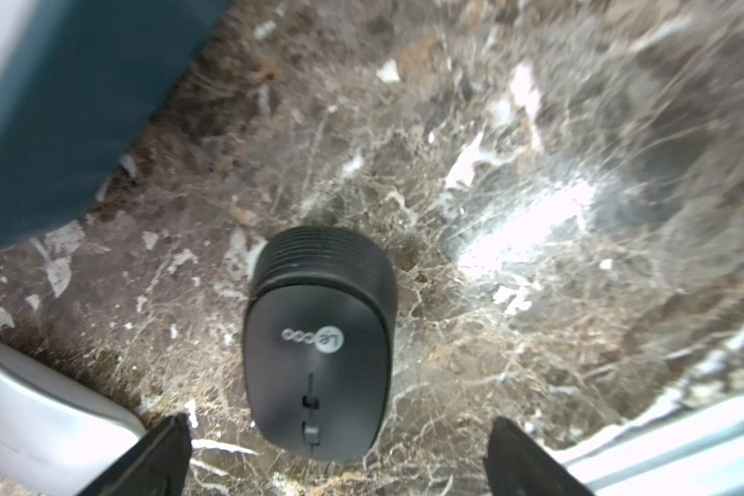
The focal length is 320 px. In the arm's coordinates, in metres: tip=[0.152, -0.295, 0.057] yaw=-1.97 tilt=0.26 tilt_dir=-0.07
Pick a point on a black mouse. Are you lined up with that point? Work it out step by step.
Black mouse: at (318, 344)
Where the gripper would land: (340, 391)
Offset right in the image ≈ -0.007 m
Offset up in the image ≈ 0.018 m
Image right, in the arm's axes = (cos(yaw), sin(yaw)) = (cos(-1.97), sin(-1.97)) = (-0.389, -0.921)
Image up, in the arm's axes = (-sin(yaw), cos(yaw)) = (0.921, -0.389)
Move = offset right * image right + offset up * image up = -0.007 * (-0.389, -0.921) + 0.018 * (0.921, -0.389) = (0.019, -0.001) m
New position = tip + move = (0.152, -0.295) + (0.019, -0.001) = (0.171, -0.296) m
Distance to move = sqrt(0.019^2 + (-0.001)^2) = 0.019 m
Lined up (within 0.02 m)? 0.019 < 0.02, so yes
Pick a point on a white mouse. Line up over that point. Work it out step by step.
White mouse: at (33, 413)
Where the gripper would land: (340, 391)
Offset right in the image ≈ -0.139 m
Offset up in the image ≈ -0.027 m
Image right, in the arm's axes = (cos(yaw), sin(yaw)) = (cos(-1.97), sin(-1.97)) = (-0.389, -0.921)
Image up, in the arm's axes = (-sin(yaw), cos(yaw)) = (0.921, -0.389)
Move = offset right * image right + offset up * image up = -0.139 * (-0.389, -0.921) + (-0.027) * (0.921, -0.389) = (0.029, 0.139) m
New position = tip + move = (0.152, -0.295) + (0.029, 0.139) = (0.181, -0.156) m
Distance to move = sqrt(0.029^2 + 0.139^2) = 0.142 m
Lined up to begin with (within 0.02 m)? 0.142 >= 0.02, so no
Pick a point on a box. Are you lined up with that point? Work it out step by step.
Box: at (53, 94)
Where the gripper would land: (340, 391)
Offset right in the image ≈ -0.063 m
Offset up in the image ≈ 0.086 m
Image right, in the arm's axes = (cos(yaw), sin(yaw)) = (cos(-1.97), sin(-1.97)) = (-0.389, -0.921)
Image up, in the arm's axes = (-sin(yaw), cos(yaw)) = (0.921, -0.389)
Move = offset right * image right + offset up * image up = -0.063 * (-0.389, -0.921) + 0.086 * (0.921, -0.389) = (0.104, 0.025) m
New position = tip + move = (0.152, -0.295) + (0.104, 0.025) = (0.256, -0.270) m
Distance to move = sqrt(0.104^2 + 0.025^2) = 0.107 m
Lined up (within 0.02 m)? 0.107 >= 0.02, so no
